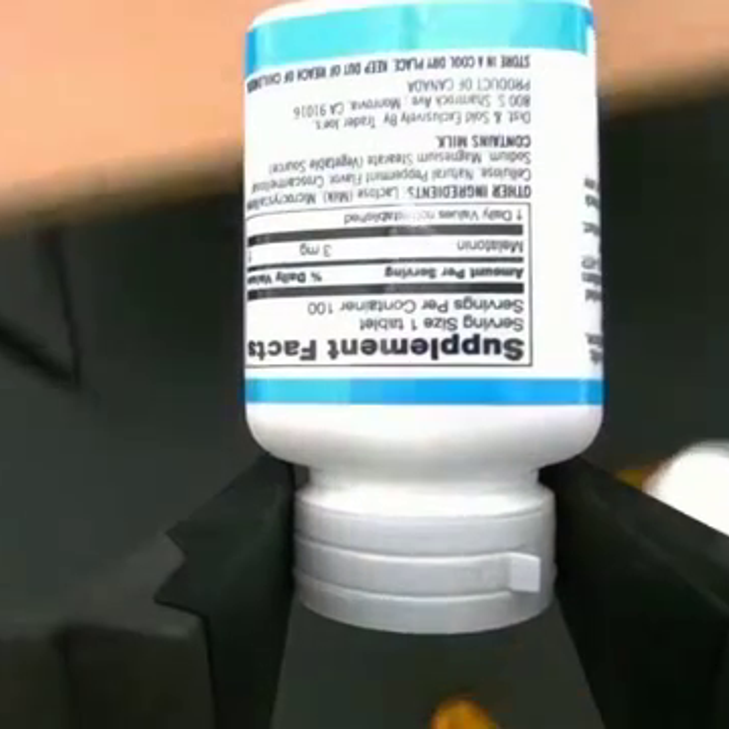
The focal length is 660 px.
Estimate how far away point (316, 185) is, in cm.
8.3
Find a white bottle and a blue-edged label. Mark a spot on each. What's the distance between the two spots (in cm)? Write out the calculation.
White bottle: pixel (424, 282), depth ≈ 8.0 cm
Blue-edged label: pixel (312, 391), depth ≈ 8.3 cm
Difference in the image plane ≈ 1.9 cm
Depth difference = 8.3 − 8.0 = 0.3 cm
Distance = √(difference in the image plane² + depth difference²) = √(1.9² + 0.3²) = 1.9 cm
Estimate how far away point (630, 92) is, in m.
0.181
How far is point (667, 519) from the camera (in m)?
0.078
